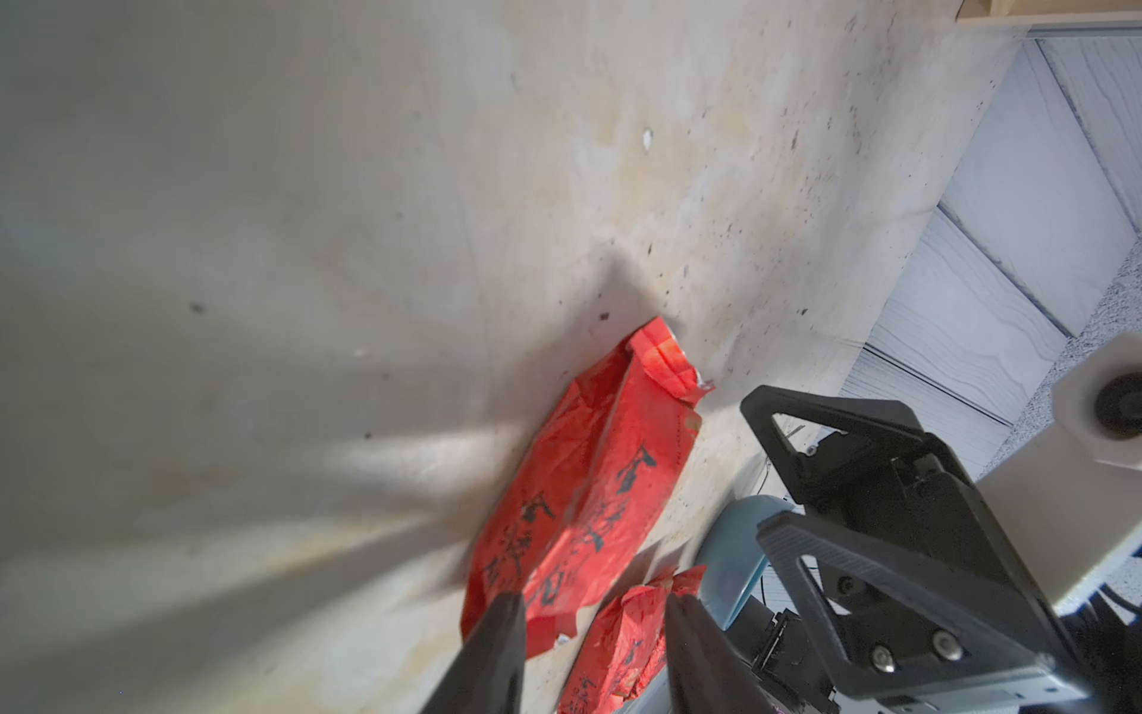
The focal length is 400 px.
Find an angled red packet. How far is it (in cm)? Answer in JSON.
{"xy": [580, 507], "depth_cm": 9.2}
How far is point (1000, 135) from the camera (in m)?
0.536
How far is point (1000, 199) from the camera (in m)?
0.541
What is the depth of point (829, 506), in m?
0.197
